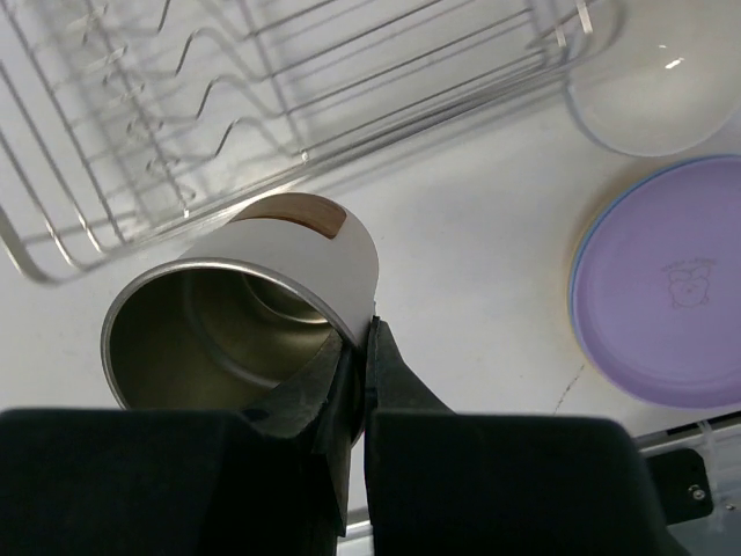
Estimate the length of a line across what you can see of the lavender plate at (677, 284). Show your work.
Actual size ≈ 18.3 cm
Opposite edges: (654, 175), (654, 402)
Size in the image = 402 - 175 = 227 px
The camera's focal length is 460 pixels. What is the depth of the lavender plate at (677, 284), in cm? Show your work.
Distance from the camera = focal length × actual size / size in the image = 460 × 18.3 / 227 = 37.1 cm
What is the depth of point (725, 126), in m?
0.357
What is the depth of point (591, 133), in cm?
36.3
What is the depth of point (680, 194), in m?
0.338
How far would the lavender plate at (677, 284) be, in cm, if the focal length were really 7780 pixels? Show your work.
Distance from the camera = focal length × actual size / size in the image = 7780 × 18.3 / 227 = 627.2 cm
